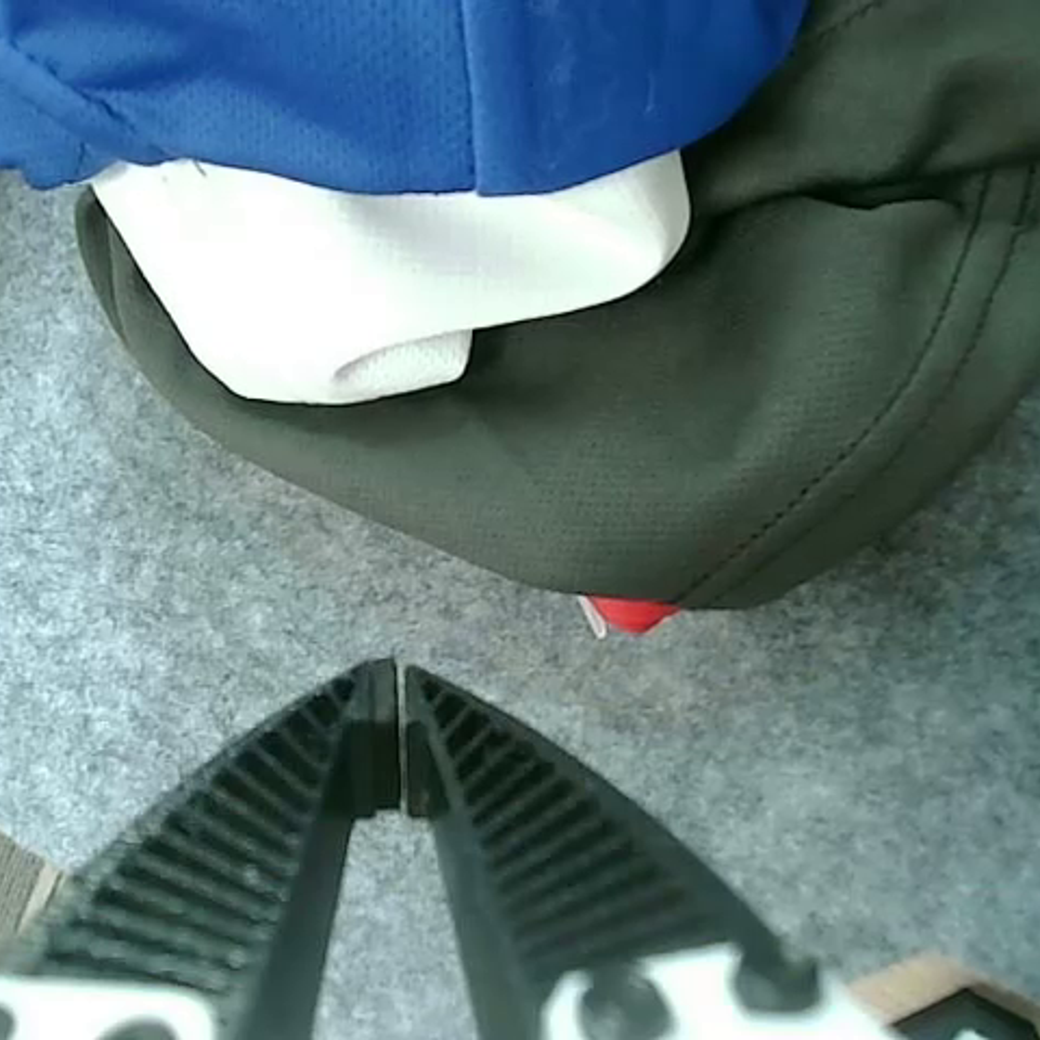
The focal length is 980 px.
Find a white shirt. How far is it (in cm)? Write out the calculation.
Pixel: (393, 284)
Edges: (150, 284), (654, 275)
Size in pixels = sqrt((654 - 150)**2 + (284 - 275)**2) = 504 px
Actual size ~ 8.4 cm
Distance from the camera = focal length * actual size / size in pixels = 980 * 8.4 / 504 = 16.3 cm
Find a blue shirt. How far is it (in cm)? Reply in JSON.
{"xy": [414, 85], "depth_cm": 12.0}
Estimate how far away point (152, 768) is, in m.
0.24
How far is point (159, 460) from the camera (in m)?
0.23
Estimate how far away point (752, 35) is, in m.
0.13
